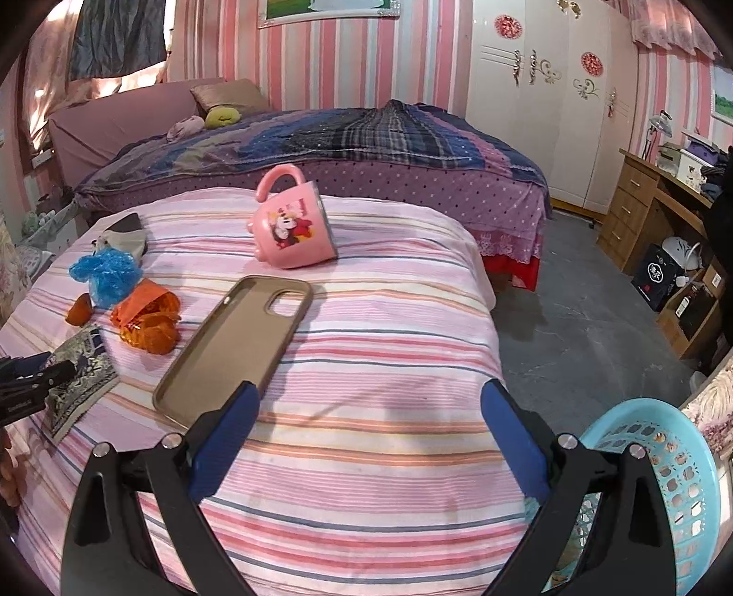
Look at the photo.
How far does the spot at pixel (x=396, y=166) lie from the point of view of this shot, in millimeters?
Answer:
about 714 millimeters
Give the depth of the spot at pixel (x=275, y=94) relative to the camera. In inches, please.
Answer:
about 84.4 inches
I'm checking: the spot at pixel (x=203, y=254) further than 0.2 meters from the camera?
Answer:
yes
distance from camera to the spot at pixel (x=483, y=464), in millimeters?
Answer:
about 131 millimeters
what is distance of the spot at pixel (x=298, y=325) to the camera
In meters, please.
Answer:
about 0.209 meters
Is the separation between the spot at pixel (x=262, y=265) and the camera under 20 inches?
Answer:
yes
